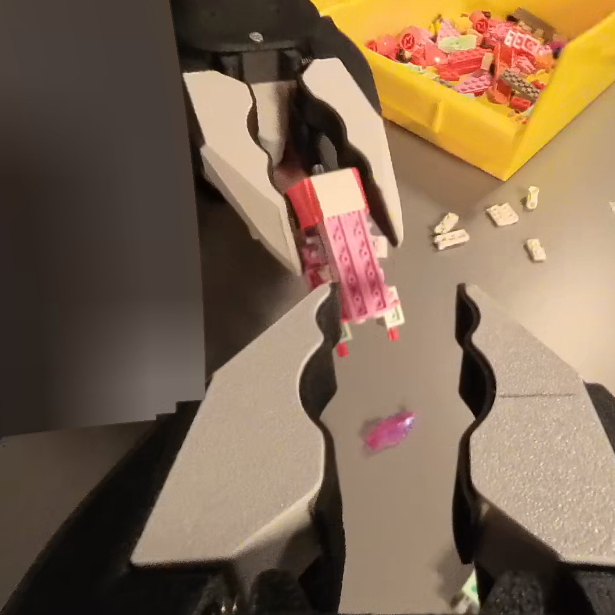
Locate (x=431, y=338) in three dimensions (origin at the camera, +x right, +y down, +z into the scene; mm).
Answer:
(72, 18, 255)

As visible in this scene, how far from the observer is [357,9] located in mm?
403

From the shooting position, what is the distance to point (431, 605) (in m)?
0.177

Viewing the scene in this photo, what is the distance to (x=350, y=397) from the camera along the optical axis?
9.34 inches

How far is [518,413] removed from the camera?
7.9cm

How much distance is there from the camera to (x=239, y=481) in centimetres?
7.7

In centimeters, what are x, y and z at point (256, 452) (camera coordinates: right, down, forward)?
(-0.8, 2.5, 8.1)

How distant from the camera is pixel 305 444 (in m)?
0.081

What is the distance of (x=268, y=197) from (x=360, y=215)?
3.6cm

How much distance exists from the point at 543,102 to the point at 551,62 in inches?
8.31

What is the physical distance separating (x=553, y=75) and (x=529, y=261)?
0.359 feet

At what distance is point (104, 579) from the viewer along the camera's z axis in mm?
66

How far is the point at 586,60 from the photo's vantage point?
0.286 m

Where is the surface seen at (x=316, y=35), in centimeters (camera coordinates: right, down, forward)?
(0.7, -13.2, 23.9)

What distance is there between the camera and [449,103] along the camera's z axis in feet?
1.013

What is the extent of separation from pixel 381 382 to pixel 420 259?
0.093 meters
